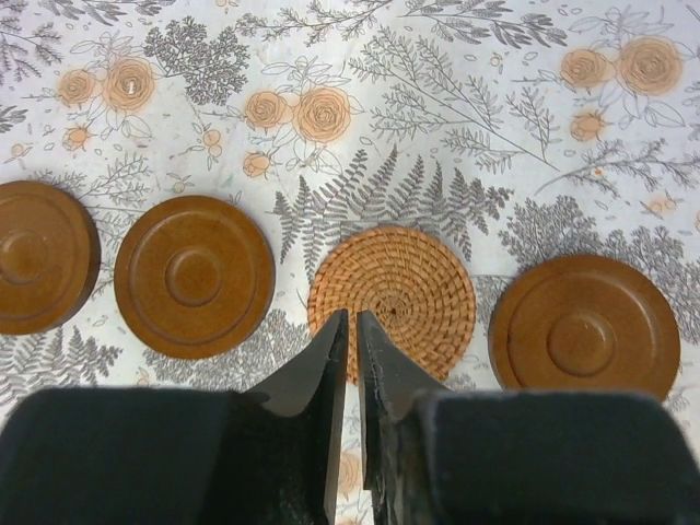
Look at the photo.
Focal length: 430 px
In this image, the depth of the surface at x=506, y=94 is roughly 0.28 m.
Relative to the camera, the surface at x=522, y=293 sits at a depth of 0.26 m.
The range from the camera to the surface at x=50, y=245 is 0.30 m.
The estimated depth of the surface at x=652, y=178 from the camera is 0.27 m.
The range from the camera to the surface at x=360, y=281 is 0.28 m.
